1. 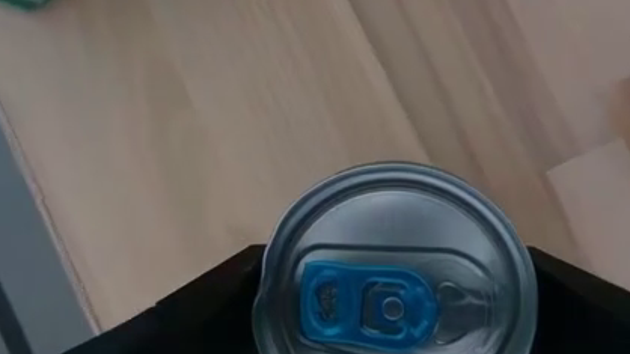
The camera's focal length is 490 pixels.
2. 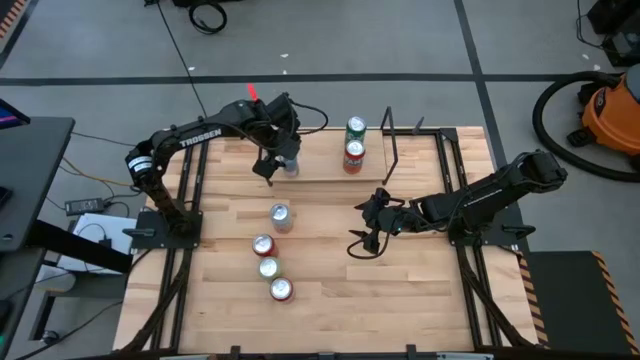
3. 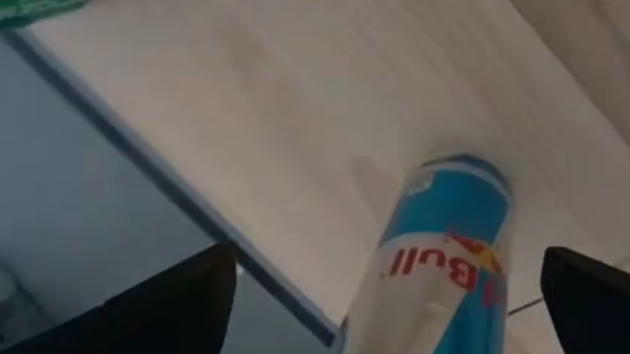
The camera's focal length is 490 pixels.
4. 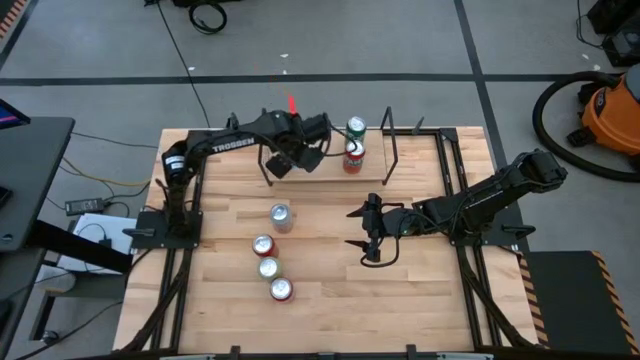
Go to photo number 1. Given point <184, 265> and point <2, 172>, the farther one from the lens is point <2, 172>.
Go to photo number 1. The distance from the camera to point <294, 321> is 9.1 cm.
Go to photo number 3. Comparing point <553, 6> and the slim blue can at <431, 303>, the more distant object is point <553, 6>.
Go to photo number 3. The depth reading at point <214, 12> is 23.2 cm.
